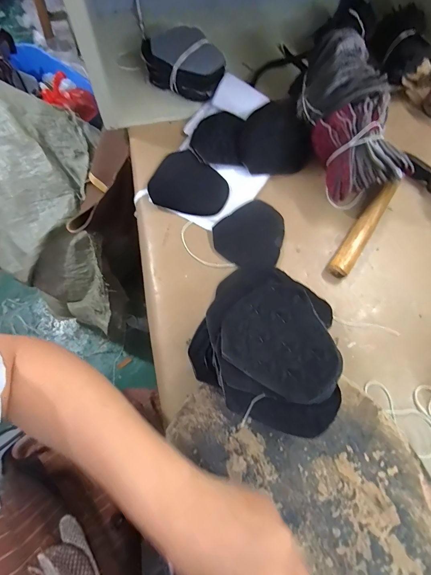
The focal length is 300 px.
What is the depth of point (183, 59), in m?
0.454
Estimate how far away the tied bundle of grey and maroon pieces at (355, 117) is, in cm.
40.9
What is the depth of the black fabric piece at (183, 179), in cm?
44.0
